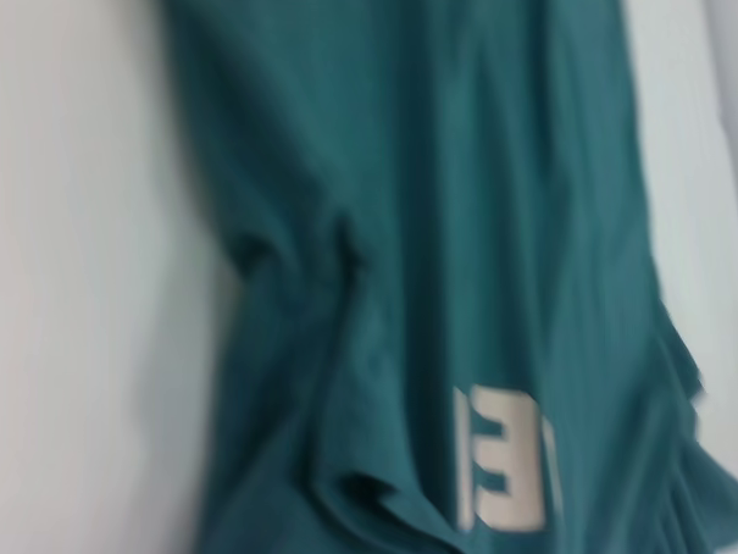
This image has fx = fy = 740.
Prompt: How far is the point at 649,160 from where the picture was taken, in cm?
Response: 58.5 cm

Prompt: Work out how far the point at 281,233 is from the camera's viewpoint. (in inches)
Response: 8.2 in

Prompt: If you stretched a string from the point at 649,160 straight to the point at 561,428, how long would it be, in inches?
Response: 12.0 in

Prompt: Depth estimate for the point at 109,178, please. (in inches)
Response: 7.5 in

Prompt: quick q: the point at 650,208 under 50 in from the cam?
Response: yes

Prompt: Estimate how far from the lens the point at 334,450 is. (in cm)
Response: 20.0 cm

